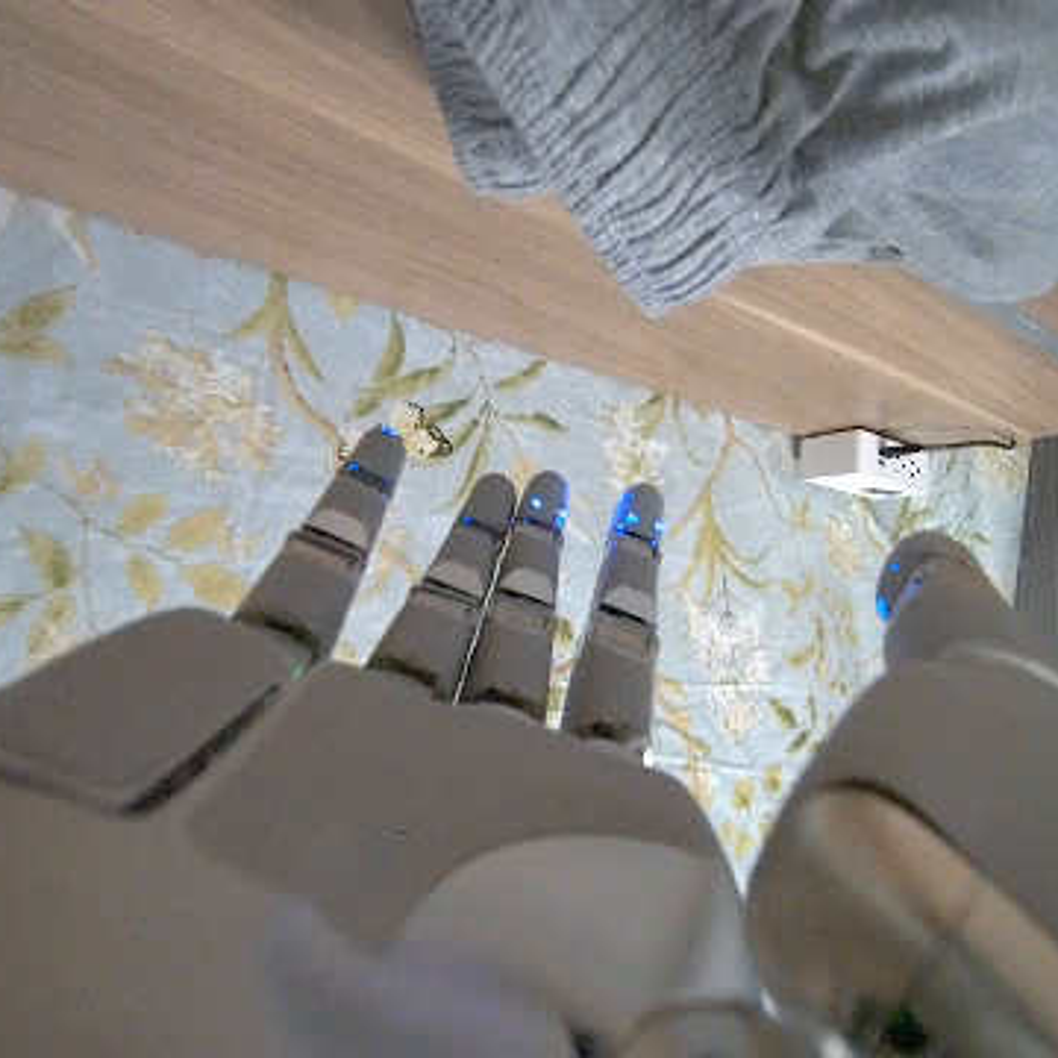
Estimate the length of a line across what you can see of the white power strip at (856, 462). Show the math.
True size ~ 14.2 cm
Edge pixels: (797, 462), (927, 462)
Apparent size = 927 - 797 = 130 px
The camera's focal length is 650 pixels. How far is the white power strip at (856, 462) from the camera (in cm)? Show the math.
Distance = focal length * true size / apparent size = 650 * 14.2 / 130 = 71.0 cm
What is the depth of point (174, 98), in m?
0.279
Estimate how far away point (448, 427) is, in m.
0.495
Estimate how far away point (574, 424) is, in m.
0.559
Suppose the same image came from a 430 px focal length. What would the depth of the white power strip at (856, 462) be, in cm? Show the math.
Distance = focal length * true size / apparent size = 430 * 14.2 / 130 = 47.0 cm
